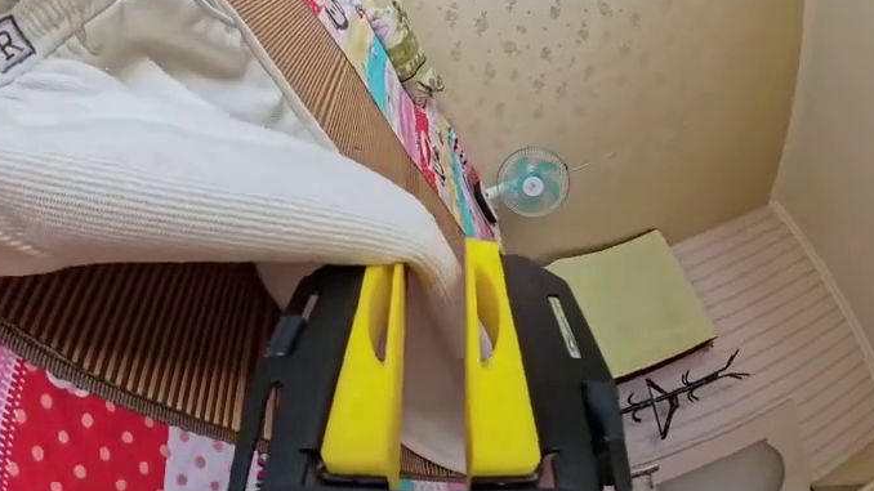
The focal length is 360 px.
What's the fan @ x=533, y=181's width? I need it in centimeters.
40.0 centimeters
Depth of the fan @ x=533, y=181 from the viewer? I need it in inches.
79.5 inches
